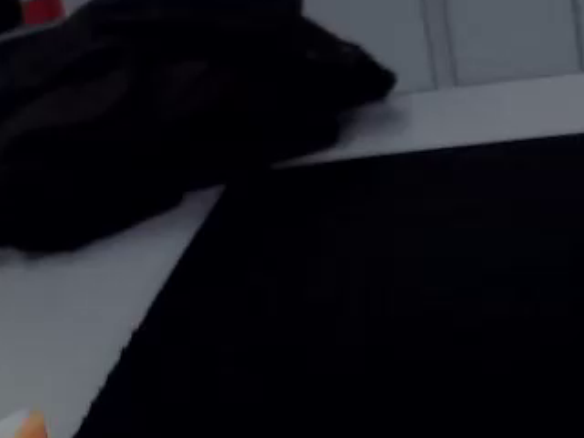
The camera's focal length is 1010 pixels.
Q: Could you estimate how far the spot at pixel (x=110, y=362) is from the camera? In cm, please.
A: 66.4 cm
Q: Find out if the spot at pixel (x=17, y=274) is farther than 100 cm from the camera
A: no
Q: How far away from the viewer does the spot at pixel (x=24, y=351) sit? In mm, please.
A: 708 mm
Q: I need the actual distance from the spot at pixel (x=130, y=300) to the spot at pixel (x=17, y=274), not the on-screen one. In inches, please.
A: 6.5 in
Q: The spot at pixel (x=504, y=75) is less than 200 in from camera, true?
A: yes
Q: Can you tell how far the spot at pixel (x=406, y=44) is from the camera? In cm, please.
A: 347.8 cm
